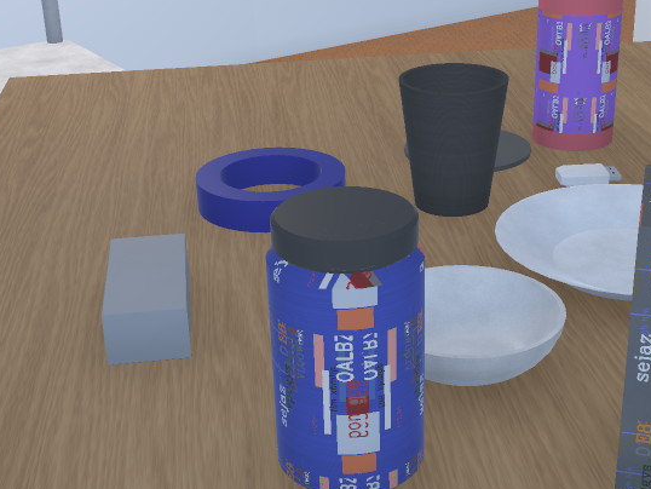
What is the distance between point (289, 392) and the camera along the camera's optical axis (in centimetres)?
50.6

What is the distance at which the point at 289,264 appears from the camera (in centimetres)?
48.4

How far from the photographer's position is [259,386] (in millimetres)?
615

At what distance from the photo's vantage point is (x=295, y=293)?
1.575ft

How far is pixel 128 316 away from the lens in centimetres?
63.0

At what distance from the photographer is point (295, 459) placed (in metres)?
0.52

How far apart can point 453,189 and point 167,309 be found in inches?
10.24

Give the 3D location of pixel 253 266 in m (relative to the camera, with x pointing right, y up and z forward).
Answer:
(-0.048, -0.015, 0.752)

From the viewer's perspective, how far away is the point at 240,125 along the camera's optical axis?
1022mm

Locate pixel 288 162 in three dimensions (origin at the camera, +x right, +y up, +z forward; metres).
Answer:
(-0.029, 0.063, 0.878)

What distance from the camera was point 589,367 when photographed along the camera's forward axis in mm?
621

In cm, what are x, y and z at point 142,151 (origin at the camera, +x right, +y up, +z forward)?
(-15.6, 7.9, 96.5)

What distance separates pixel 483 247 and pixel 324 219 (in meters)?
0.30

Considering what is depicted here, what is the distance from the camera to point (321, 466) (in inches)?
20.13

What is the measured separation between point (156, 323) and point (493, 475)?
0.21 metres
